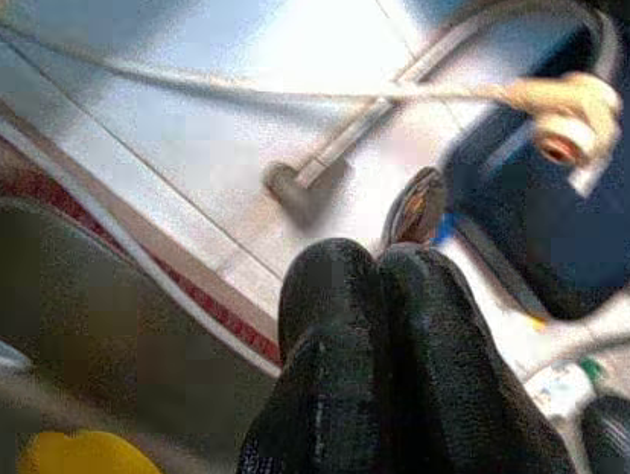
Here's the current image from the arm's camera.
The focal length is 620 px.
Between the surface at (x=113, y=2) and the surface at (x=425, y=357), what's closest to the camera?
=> the surface at (x=425, y=357)
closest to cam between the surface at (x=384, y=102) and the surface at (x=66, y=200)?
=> the surface at (x=66, y=200)
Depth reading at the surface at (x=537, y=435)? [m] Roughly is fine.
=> 0.06 metres
